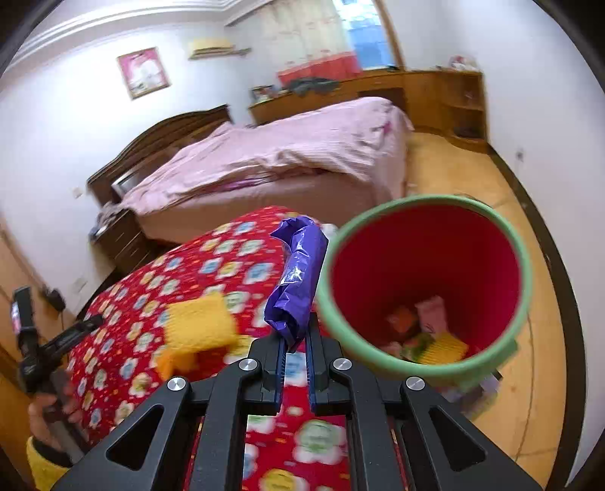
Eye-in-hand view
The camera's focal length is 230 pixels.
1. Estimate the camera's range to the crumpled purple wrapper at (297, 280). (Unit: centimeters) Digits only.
9.9
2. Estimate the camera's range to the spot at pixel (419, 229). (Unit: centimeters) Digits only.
30.5
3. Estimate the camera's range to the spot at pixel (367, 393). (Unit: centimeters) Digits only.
5.9
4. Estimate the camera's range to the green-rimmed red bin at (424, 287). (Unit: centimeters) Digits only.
36.6
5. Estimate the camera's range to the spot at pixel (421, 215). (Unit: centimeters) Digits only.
29.4
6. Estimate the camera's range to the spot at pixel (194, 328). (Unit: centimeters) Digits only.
22.4
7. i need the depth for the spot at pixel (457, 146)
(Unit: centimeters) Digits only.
174.3
